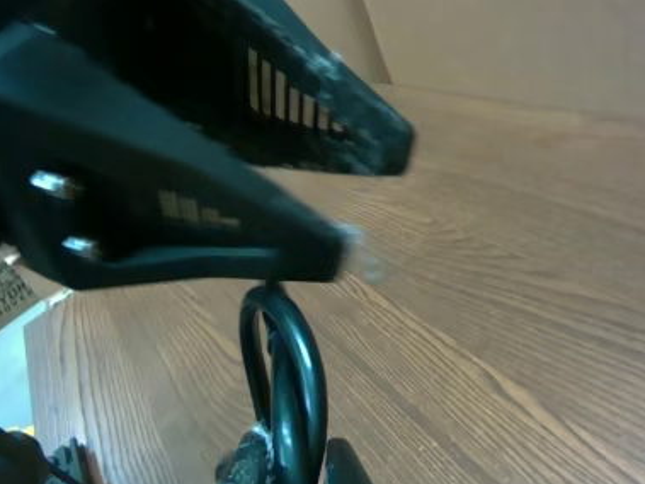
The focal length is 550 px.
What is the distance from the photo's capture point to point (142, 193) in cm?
12.1

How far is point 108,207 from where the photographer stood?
0.128m

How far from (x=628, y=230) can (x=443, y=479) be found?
30.9 centimetres

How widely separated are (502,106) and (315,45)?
0.775 m

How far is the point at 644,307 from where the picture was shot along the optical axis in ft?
1.531

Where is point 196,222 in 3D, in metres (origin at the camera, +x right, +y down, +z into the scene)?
(-0.028, -0.004, 0.121)

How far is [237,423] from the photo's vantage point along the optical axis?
55.3cm

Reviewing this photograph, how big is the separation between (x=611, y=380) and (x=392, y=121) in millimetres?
384

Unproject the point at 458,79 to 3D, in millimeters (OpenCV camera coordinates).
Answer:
(224, -268, 923)

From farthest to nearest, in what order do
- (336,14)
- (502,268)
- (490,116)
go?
(336,14) → (490,116) → (502,268)

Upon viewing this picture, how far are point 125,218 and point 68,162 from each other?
0.066 feet

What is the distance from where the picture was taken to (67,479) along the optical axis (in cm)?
53.7

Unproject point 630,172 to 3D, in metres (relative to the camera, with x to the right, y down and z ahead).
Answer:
(0.335, -0.075, 0.607)

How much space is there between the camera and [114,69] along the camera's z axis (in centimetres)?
14.8

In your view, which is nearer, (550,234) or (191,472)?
(191,472)

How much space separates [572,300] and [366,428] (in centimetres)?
21.9

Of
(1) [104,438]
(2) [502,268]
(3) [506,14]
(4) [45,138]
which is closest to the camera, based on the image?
(4) [45,138]

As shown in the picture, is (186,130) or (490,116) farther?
(490,116)

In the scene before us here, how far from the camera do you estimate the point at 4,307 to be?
314.5cm

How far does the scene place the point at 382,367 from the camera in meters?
0.533

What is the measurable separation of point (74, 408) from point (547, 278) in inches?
22.93

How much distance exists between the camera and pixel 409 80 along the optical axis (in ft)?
3.450

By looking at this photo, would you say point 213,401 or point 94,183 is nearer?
point 94,183
